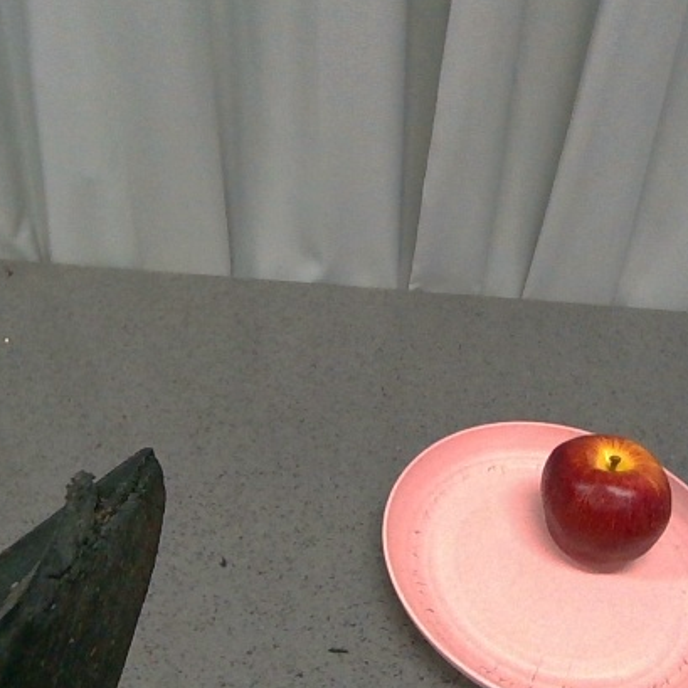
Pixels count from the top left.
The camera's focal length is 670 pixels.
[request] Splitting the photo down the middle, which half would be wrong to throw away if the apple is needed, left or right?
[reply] Right.
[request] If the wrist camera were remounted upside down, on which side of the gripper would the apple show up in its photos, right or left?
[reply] Left.
